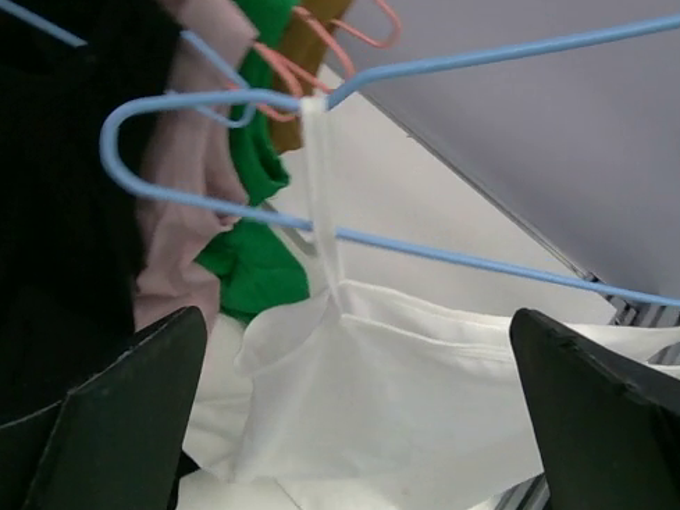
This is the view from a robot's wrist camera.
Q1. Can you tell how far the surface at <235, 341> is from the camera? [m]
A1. 0.577

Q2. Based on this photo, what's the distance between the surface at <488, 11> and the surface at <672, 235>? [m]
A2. 0.400

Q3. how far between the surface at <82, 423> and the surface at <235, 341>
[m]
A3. 0.495

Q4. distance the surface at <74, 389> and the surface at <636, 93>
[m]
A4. 0.742

